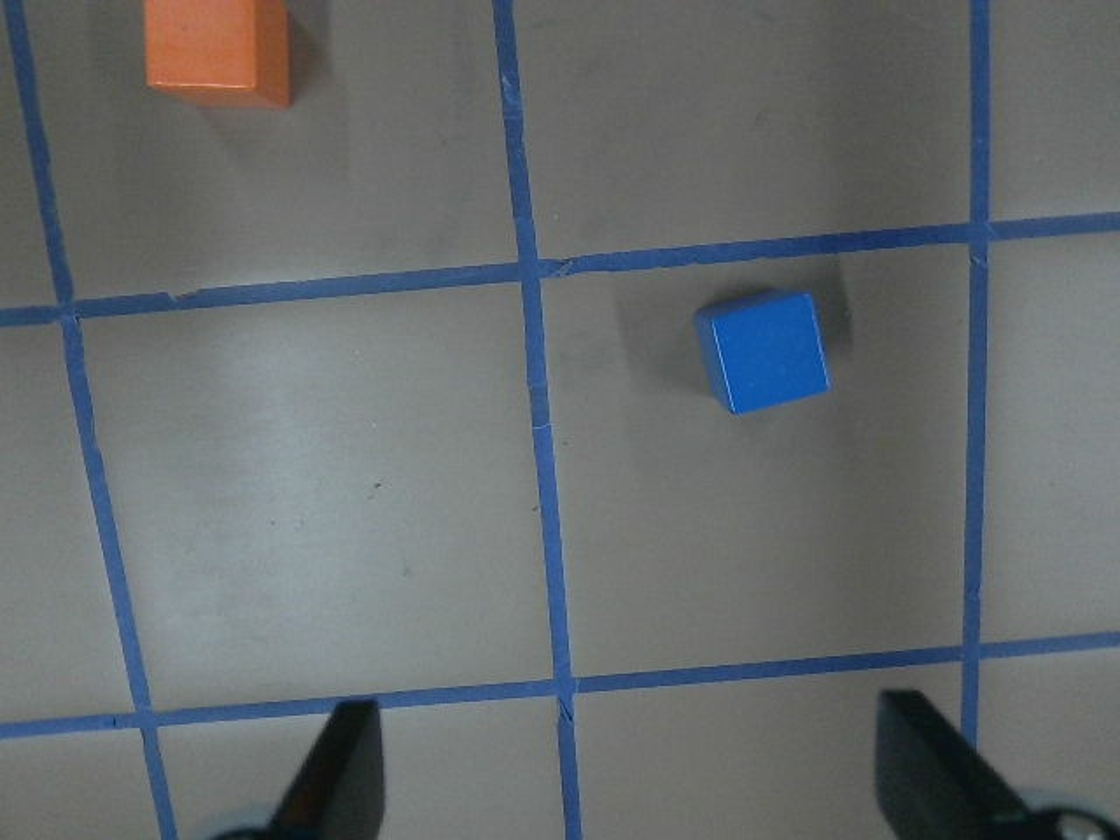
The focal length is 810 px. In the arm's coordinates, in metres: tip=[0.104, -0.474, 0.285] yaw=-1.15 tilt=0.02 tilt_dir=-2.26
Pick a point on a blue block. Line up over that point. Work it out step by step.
Blue block: at (760, 342)
Spot straight below the gripper: (582, 459)
Error right in the picture ≈ 0.084 m
Error up in the picture ≈ 0.063 m
Picture right, in the arm's axes = (cos(yaw), sin(yaw)) = (cos(-1.15), sin(-1.15)) = (0.408, -0.913)
Picture up, in the arm's axes = (-sin(yaw), cos(yaw)) = (0.913, 0.408)
Move = error right · picture right + error up · picture up = 0.084 · (0.408, -0.913) + 0.063 · (0.913, 0.408) = (0.092, -0.051) m
Target = tip + move = (0.104, -0.474) + (0.092, -0.051) = (0.196, -0.525) m
Distance to move = √(0.092² + (-0.051)²) = 0.105 m
Lined up to begin with (within 0.02 m)? 0.105 ≥ 0.02, so no
